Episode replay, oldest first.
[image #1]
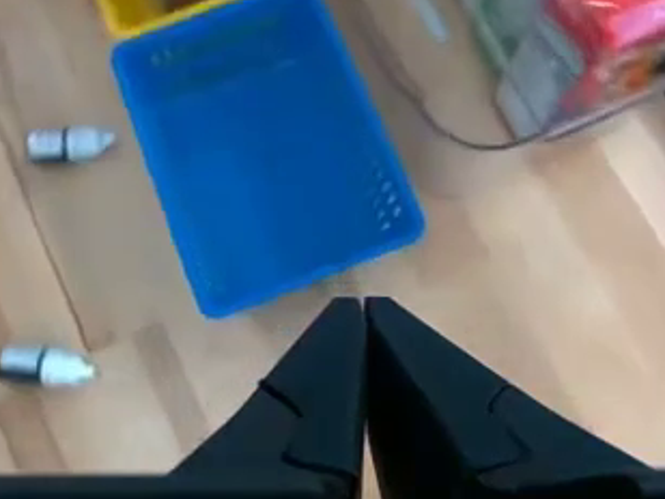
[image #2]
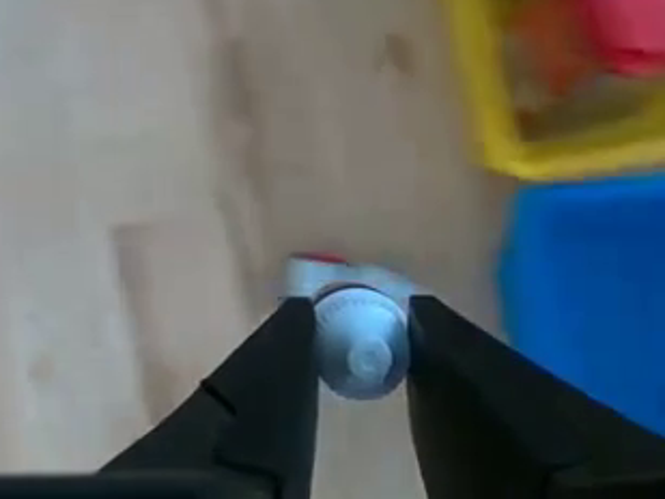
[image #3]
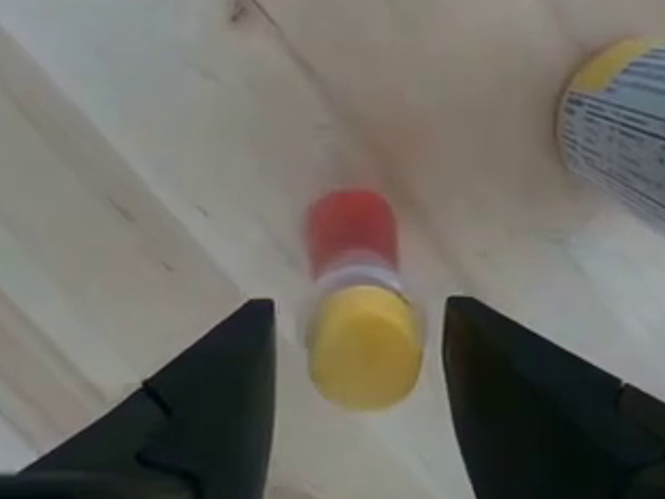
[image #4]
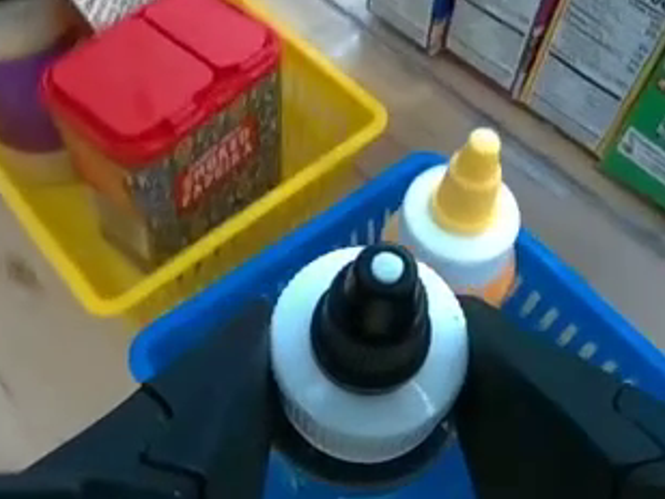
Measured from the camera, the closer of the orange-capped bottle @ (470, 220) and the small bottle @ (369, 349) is the small bottle.
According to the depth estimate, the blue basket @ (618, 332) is 8 inches from the camera.
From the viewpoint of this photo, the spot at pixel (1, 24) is 8 inches away.
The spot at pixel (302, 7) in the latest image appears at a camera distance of 13 inches.
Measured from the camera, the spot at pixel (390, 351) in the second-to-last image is 4 inches away.
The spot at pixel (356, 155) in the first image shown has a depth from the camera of 15 inches.
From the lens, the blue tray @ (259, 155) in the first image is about 16 inches away.
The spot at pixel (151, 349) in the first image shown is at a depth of 15 inches.
